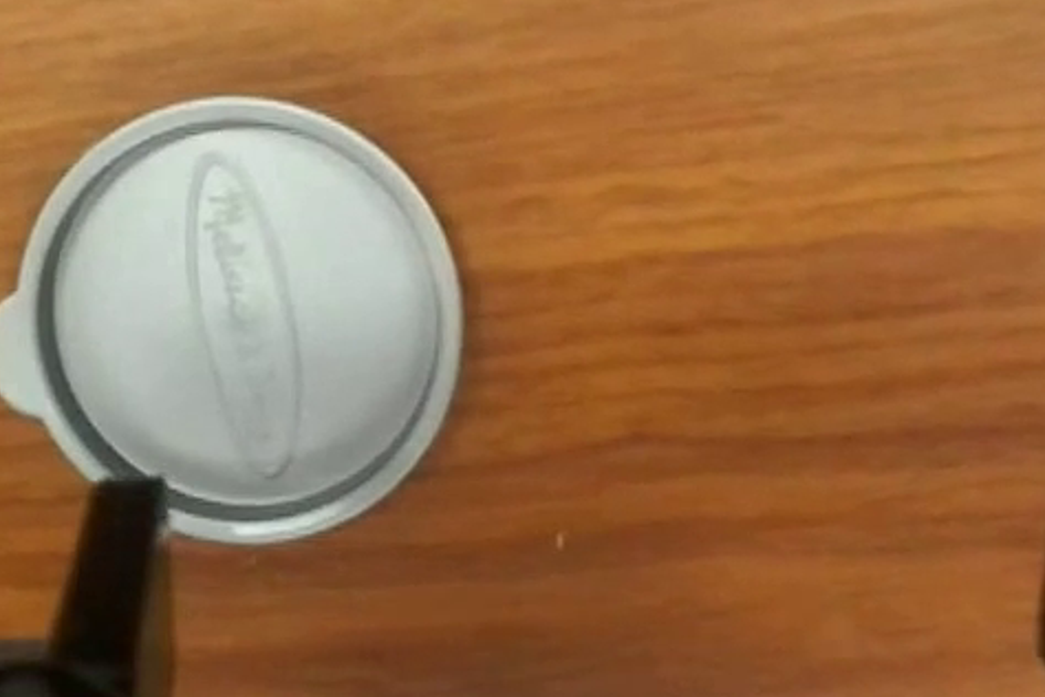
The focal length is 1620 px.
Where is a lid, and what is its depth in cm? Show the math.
Location: (223, 338)
Opposite edges: (53, 196), (433, 437)
Apparent span = √((433 − 53)² + (437 − 196)²) = 450 px
Physical span ≈ 6.4 cm
Distance from the camera = focal length × physical span ÷ apparent span = 1620 × 6.4 ÷ 450 = 23.0 cm
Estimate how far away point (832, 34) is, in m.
0.219
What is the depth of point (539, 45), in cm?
22.4
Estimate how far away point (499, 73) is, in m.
0.226
